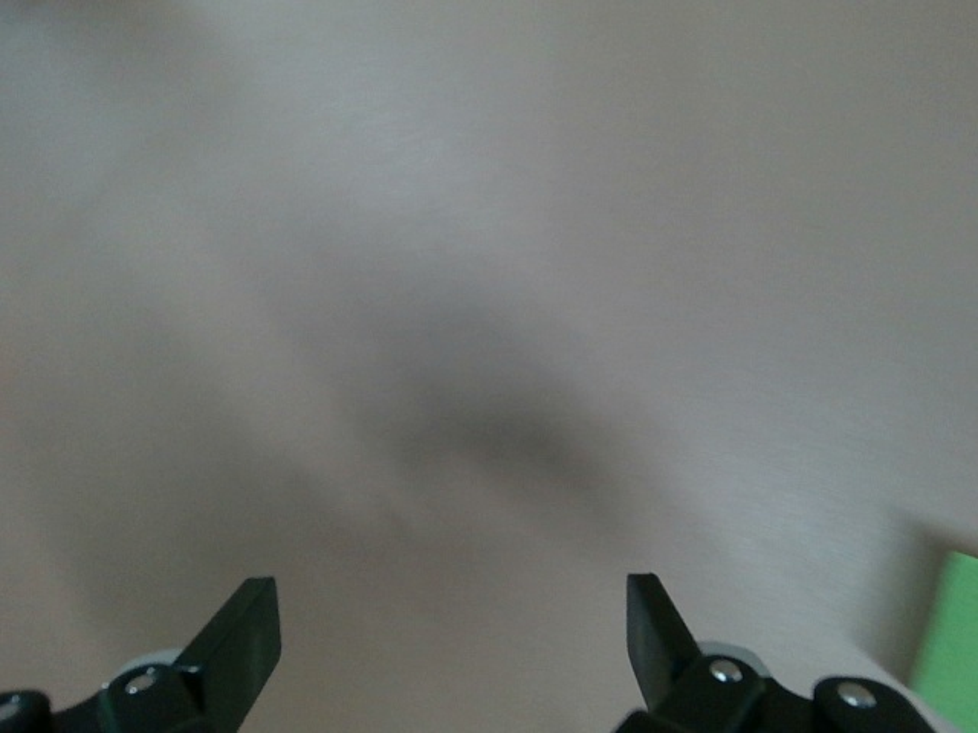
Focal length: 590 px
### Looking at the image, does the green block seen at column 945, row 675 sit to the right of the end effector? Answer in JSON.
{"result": true}

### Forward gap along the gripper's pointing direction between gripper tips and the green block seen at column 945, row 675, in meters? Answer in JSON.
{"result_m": 0.056}

